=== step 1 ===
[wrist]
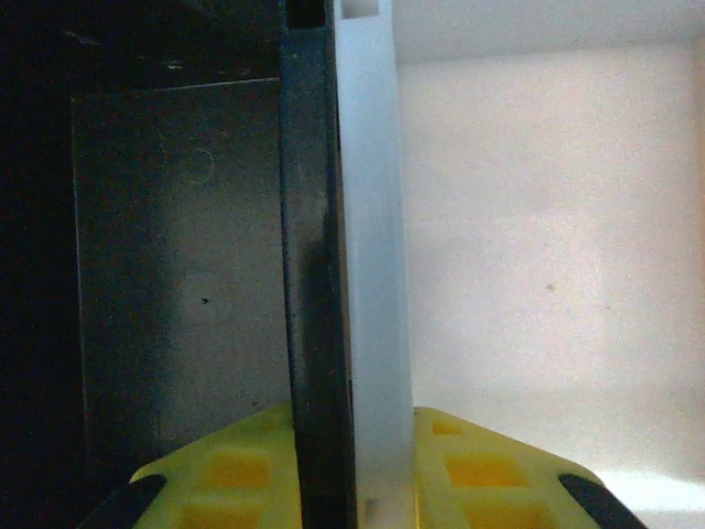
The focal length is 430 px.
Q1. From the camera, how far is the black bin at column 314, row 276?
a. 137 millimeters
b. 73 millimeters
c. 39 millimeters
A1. b. 73 millimeters

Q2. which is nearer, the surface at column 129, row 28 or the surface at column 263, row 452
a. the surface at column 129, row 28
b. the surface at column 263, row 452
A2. b. the surface at column 263, row 452

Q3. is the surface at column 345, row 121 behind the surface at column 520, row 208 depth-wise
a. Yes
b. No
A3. b. No

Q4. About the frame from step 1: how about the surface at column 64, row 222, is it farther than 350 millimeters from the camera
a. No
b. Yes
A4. a. No

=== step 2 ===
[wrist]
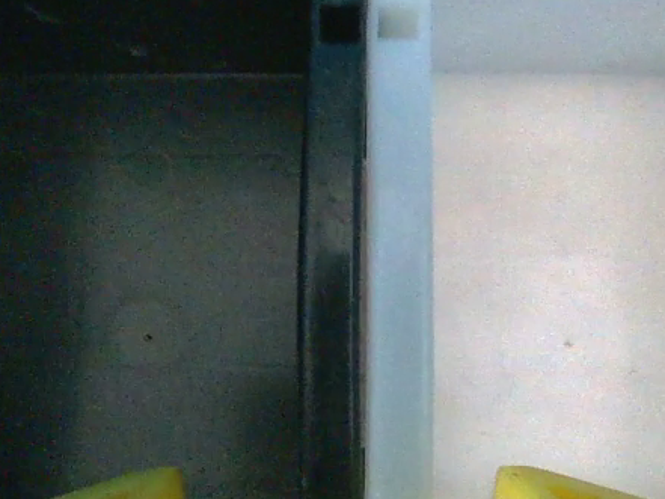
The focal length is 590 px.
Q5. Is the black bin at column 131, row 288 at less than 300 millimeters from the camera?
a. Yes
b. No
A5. a. Yes

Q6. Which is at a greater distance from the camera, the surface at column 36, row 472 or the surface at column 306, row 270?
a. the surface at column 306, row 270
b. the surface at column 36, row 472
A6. b. the surface at column 36, row 472

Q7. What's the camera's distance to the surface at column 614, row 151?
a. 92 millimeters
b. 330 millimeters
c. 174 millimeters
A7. c. 174 millimeters

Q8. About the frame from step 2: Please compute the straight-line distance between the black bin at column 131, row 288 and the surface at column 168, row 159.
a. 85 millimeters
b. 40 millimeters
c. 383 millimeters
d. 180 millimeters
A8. b. 40 millimeters

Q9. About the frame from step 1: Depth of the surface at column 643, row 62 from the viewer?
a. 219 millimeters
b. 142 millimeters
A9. b. 142 millimeters

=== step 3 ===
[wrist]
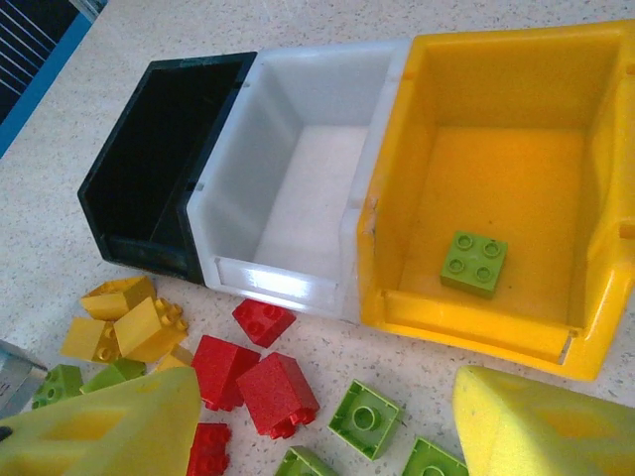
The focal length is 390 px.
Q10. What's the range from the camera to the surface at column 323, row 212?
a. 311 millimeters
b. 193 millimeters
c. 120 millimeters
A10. a. 311 millimeters

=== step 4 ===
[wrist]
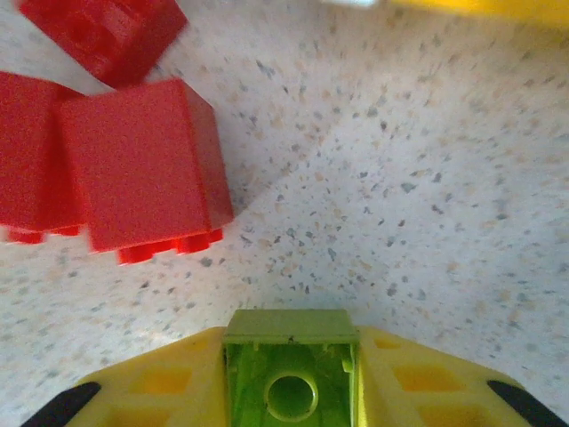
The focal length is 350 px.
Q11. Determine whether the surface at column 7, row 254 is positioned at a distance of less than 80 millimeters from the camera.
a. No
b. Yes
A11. a. No

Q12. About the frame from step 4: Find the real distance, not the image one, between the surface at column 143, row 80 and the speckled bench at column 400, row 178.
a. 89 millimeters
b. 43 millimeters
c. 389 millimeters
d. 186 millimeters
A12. a. 89 millimeters

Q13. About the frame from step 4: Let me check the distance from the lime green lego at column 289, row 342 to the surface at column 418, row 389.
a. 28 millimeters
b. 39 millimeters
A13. a. 28 millimeters

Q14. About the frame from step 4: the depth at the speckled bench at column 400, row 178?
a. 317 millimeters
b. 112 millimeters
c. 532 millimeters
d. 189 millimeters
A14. b. 112 millimeters

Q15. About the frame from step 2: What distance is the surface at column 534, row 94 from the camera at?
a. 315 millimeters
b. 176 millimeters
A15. b. 176 millimeters

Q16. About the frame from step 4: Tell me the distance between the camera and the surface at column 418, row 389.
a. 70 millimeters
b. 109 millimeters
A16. a. 70 millimeters

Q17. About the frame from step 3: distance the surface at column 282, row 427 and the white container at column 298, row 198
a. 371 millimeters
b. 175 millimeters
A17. b. 175 millimeters

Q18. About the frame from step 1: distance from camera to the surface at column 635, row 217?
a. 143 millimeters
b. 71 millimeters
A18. a. 143 millimeters

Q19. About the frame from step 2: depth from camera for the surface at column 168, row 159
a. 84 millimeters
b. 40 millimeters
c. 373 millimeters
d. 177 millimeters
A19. d. 177 millimeters

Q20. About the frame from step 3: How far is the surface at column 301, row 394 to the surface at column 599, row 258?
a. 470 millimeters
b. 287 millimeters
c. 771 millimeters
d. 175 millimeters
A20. d. 175 millimeters

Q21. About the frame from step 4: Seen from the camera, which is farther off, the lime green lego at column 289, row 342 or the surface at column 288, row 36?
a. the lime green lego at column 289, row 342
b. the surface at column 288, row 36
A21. b. the surface at column 288, row 36

